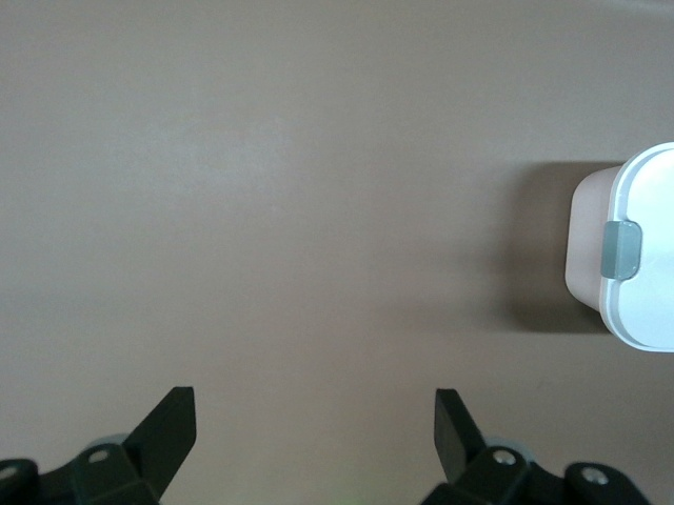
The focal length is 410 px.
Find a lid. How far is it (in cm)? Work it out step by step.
Position in the image: (637, 258)
Opposite edges: (637, 156), (637, 347)
Size in pixels = 347 - 156 = 191 px
True size ~ 22.2 cm
Distance = focal length * true size / size in pixels = 410 * 22.2 / 191 = 47.7 cm
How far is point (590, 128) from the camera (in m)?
0.581
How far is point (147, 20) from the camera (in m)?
0.568
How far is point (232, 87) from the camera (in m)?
0.579
